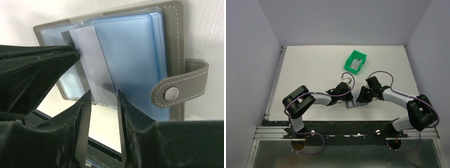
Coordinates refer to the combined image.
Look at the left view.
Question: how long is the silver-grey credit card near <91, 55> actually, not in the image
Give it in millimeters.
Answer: 86 mm

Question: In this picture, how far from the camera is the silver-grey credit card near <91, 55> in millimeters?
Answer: 147 mm

